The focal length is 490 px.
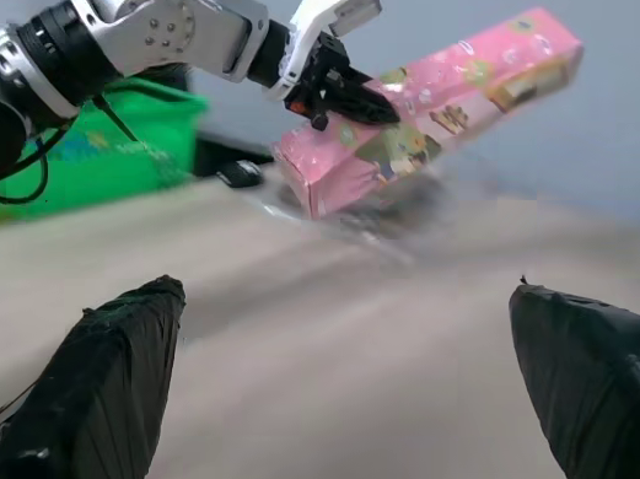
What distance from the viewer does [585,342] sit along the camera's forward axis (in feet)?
0.240

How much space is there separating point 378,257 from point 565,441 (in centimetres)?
42.2

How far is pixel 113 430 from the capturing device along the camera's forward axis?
2.47 inches

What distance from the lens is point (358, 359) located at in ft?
1.155

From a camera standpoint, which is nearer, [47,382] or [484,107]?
[47,382]

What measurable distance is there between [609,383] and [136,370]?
2.67 inches

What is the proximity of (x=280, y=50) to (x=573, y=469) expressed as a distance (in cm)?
35.8

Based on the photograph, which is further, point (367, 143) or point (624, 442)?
point (367, 143)

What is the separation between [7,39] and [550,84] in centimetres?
44.1

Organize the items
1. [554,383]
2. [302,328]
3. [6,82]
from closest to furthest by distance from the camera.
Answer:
[554,383] < [6,82] < [302,328]

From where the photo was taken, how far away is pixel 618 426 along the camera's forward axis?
65 mm

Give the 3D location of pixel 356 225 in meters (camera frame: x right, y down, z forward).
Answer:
(0.043, -0.016, 0.571)

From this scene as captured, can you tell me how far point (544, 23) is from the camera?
458 millimetres

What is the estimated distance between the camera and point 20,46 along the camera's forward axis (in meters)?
0.288

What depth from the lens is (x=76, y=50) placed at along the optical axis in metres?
0.295

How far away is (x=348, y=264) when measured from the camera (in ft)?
1.592

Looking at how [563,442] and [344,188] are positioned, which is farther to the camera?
[344,188]

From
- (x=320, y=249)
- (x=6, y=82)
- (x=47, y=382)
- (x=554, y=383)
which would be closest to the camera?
(x=47, y=382)

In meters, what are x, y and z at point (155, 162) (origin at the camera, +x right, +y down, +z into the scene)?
(-0.262, -0.123, 0.762)

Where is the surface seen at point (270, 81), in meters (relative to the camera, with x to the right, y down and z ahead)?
(-0.039, -0.125, 0.386)

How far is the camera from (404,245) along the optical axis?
20.28 inches

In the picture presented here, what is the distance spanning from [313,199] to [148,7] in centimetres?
21.6

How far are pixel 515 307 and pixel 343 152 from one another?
34.9 centimetres
